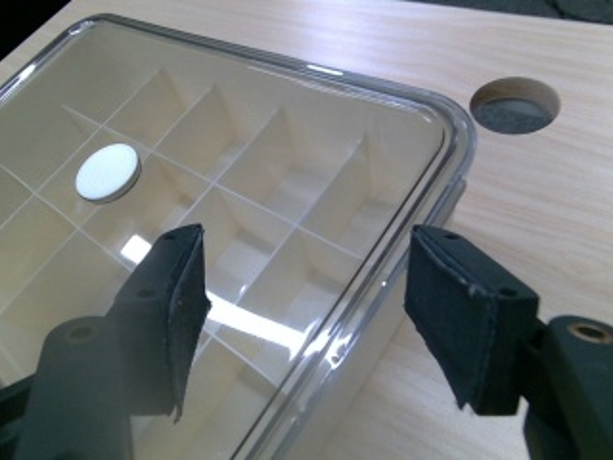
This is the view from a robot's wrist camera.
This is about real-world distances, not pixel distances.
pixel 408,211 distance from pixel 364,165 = 8.2 cm
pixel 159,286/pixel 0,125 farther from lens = pixel 0,125
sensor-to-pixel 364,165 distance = 23.3 cm
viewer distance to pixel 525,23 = 30.4 cm
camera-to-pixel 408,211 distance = 15.7 cm
